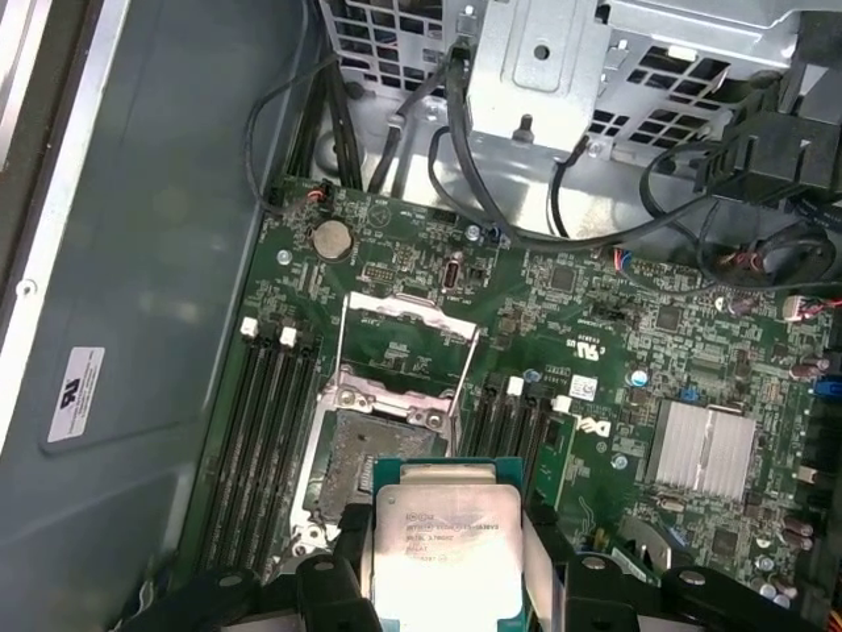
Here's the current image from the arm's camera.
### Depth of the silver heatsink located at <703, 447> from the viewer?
I'd say 0.256 m.

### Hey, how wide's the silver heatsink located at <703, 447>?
About 0.047 m.

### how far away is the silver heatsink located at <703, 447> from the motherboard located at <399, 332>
Just about 0.162 m.

